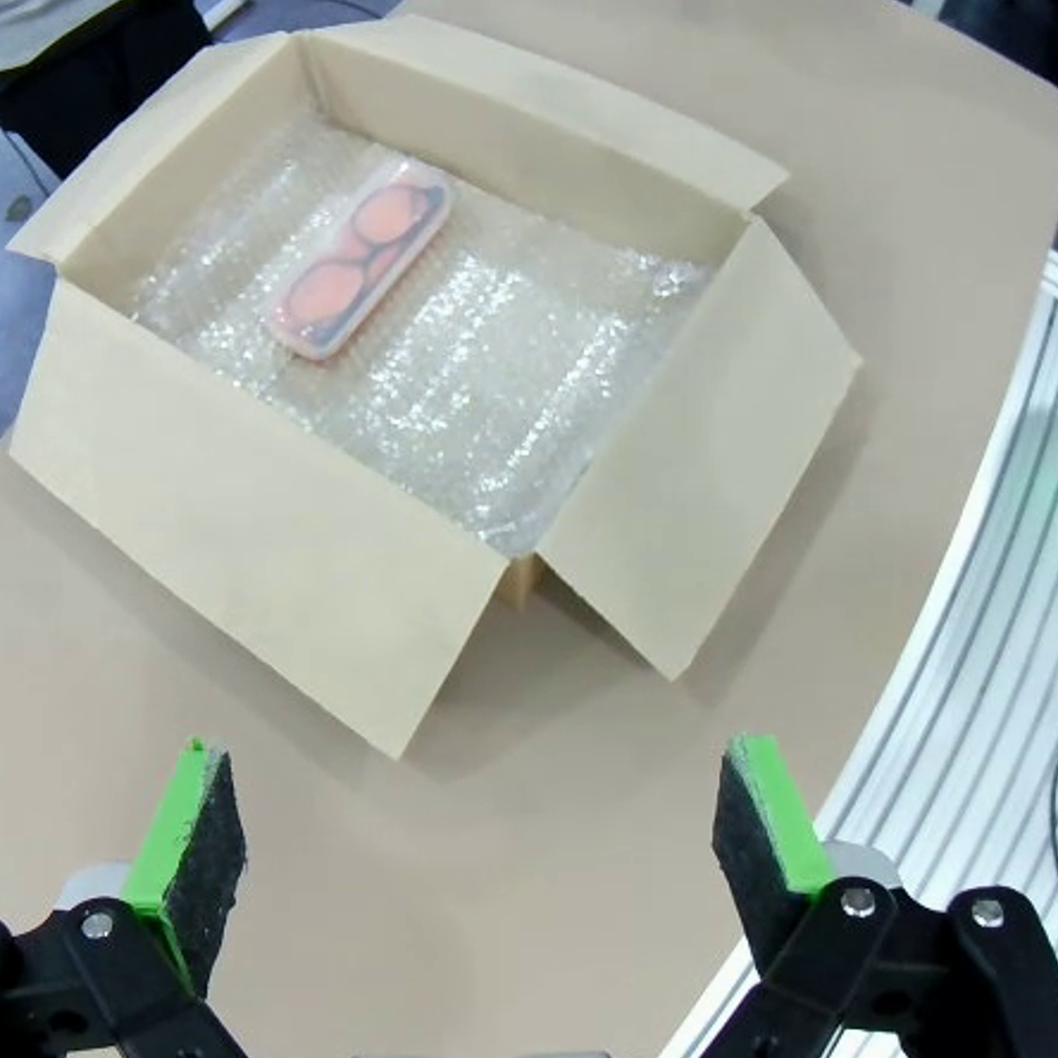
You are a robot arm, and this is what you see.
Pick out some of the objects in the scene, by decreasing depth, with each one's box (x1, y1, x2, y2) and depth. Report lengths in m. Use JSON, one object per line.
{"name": "bubble wrap", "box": [133, 114, 710, 558], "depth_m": 0.543}
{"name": "open cardboard box", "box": [12, 17, 858, 755], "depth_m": 0.448}

